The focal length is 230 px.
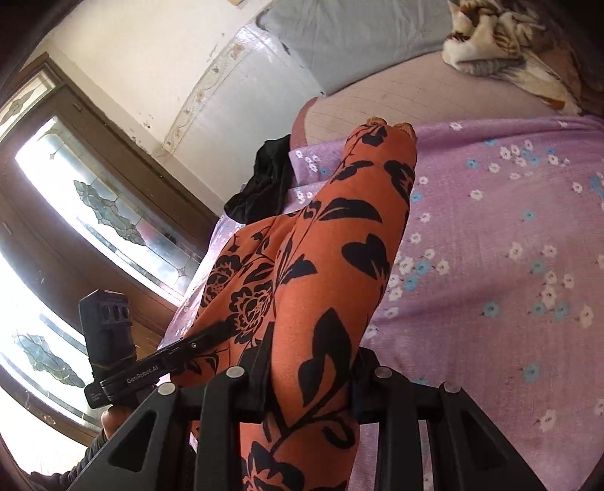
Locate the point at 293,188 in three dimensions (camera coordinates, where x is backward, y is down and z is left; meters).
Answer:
(-0.649, -0.224, 0.038)

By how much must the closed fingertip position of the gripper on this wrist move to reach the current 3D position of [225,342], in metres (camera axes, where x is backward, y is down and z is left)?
(-0.061, 0.032, 0.073)

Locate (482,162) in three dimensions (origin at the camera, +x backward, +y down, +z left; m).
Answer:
(-0.302, -0.189, -0.322)

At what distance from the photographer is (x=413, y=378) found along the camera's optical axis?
219 millimetres

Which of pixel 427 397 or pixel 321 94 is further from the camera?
pixel 321 94

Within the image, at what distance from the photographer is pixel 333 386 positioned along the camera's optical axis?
0.234 ft

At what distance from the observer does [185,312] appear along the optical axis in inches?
28.70

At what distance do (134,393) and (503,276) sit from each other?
403mm

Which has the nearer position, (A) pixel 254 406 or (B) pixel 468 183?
(A) pixel 254 406

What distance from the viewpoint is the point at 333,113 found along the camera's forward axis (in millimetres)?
481

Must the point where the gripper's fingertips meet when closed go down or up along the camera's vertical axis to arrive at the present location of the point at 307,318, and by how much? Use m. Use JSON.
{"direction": "up", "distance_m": 0.018}

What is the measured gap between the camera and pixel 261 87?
0.665m

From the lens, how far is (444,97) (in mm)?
301

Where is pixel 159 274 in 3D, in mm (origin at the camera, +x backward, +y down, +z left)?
(-1081, 47, 796)

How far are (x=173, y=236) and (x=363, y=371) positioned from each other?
1.335m

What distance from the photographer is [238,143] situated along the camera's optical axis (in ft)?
3.119

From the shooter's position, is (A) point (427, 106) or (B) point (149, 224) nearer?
(A) point (427, 106)

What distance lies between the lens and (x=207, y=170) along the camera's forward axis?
3.849 ft

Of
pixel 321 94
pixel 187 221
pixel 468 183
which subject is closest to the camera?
pixel 468 183

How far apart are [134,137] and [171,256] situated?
772mm

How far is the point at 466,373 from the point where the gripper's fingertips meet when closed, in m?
0.192

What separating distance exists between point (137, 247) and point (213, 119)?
2.462 feet

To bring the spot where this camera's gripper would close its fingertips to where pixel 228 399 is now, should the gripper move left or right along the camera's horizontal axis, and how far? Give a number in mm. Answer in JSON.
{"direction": "left", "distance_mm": 25}

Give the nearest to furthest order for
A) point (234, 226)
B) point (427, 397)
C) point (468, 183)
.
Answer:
1. point (427, 397)
2. point (468, 183)
3. point (234, 226)

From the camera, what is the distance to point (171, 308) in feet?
3.608

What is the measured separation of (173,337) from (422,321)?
75.6 cm

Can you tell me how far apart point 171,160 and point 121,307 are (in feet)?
4.250
